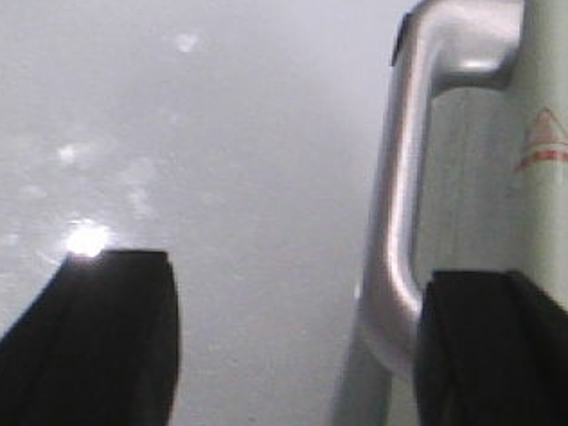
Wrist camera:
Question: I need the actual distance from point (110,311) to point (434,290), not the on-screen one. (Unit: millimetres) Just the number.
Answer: 38

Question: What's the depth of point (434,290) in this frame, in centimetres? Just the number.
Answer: 10.8

